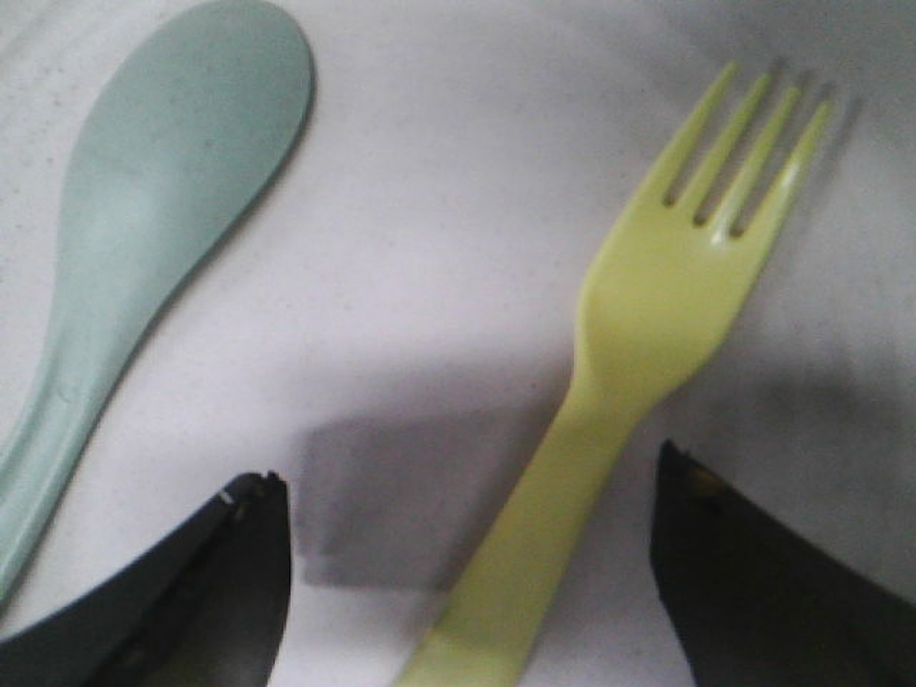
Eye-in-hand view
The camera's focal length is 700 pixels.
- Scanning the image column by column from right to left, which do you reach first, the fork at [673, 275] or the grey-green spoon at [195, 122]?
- The fork.
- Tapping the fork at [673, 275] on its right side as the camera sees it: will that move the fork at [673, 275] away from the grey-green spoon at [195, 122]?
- No.
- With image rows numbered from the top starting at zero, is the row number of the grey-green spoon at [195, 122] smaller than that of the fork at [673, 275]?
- Yes.
